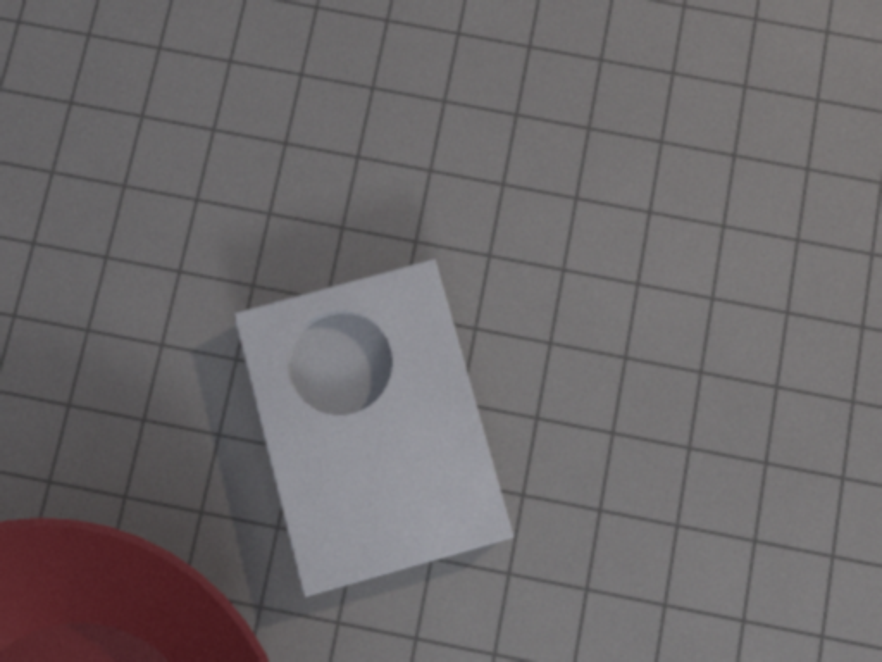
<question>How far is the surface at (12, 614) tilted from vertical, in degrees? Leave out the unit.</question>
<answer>46</answer>
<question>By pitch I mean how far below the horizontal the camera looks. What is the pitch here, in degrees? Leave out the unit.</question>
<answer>82</answer>
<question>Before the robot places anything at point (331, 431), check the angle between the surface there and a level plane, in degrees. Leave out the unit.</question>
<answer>0</answer>
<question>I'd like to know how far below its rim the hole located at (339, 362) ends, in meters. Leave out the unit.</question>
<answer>0.007</answer>
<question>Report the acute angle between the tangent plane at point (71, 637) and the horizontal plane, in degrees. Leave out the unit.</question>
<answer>0</answer>
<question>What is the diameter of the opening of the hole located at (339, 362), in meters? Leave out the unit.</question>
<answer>0.031</answer>
